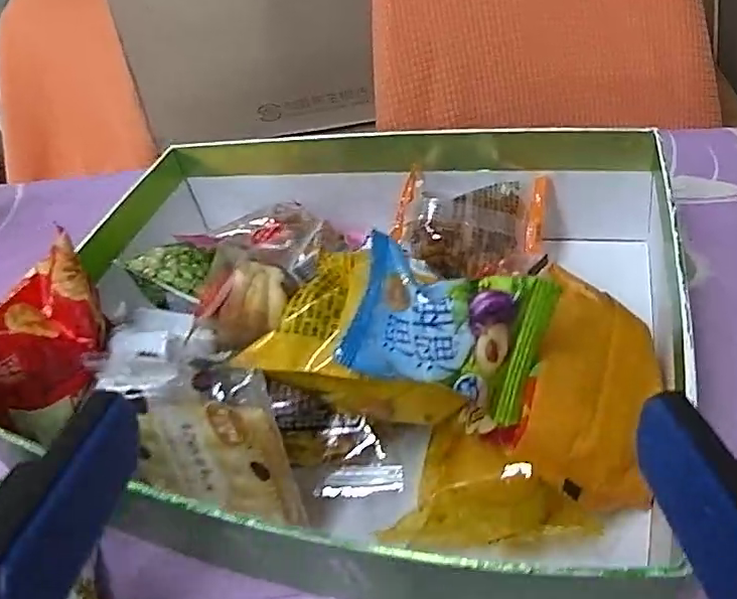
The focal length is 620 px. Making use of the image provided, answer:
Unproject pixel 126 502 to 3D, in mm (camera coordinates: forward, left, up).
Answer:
(200, 85, -74)

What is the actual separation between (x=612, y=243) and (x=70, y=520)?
29.2 cm

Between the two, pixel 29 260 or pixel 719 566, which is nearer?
pixel 719 566

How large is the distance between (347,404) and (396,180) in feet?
0.482

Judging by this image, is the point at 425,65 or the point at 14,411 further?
the point at 425,65

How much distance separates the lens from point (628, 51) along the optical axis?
0.559m

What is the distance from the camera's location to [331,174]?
13.14 inches

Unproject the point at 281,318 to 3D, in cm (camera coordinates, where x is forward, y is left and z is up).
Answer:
(21.5, 3.0, -0.7)

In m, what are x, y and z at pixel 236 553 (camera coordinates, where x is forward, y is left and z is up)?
(0.198, 0.045, -0.088)

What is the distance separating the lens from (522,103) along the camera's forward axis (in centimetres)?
61.3

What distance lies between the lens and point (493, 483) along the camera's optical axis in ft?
0.619

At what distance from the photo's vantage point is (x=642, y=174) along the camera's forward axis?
0.276 meters

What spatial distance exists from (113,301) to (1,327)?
96 millimetres

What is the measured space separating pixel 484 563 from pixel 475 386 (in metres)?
0.057

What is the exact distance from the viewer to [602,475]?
0.182 metres

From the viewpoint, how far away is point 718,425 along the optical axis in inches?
8.63

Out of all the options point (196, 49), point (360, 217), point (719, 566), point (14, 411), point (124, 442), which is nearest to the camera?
point (719, 566)

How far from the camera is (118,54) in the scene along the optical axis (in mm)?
825

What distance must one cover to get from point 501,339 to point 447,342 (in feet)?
0.054

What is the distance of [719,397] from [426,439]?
0.409 ft

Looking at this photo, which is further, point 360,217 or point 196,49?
point 196,49

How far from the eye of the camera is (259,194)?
35.9 centimetres

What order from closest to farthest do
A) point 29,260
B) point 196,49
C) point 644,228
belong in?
point 644,228 < point 29,260 < point 196,49
